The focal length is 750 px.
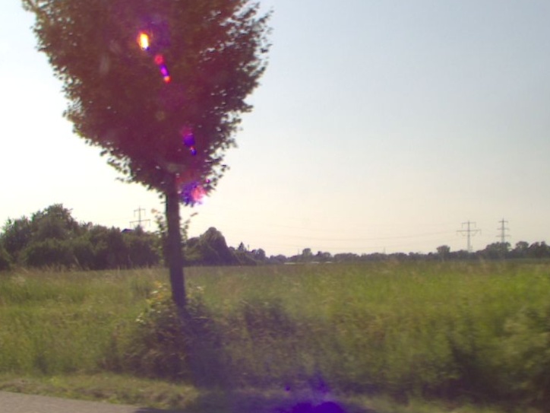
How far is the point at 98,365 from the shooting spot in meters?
12.6

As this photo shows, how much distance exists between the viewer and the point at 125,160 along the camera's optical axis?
12540mm

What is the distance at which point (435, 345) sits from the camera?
10506mm

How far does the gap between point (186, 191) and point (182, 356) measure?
8.80 feet

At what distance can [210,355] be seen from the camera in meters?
11.6

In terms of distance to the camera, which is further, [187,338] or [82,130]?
[82,130]

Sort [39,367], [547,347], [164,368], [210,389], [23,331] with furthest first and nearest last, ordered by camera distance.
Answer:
[23,331] > [39,367] > [164,368] > [210,389] > [547,347]

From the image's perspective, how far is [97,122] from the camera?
40.5 feet

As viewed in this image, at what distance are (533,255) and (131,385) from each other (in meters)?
11.7

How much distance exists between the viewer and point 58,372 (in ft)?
41.7

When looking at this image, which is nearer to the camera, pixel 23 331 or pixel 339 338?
pixel 339 338

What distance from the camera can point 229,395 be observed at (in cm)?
1059

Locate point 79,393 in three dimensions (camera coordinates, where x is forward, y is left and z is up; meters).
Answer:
(10.37, 2.81, -2.56)

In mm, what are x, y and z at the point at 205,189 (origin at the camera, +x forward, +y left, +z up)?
(12869, 1201, 271)

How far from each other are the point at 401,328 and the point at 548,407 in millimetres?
2614

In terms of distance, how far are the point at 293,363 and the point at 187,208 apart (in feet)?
10.5

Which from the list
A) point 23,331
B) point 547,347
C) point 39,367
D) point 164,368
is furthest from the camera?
point 23,331

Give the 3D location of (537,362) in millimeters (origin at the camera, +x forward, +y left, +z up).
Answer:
(9380, -3293, -1885)

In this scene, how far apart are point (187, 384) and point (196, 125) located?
4.10m

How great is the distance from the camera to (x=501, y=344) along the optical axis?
10010mm

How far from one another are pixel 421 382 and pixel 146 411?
379 centimetres

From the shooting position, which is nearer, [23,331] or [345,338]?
[345,338]

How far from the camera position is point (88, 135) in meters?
12.6
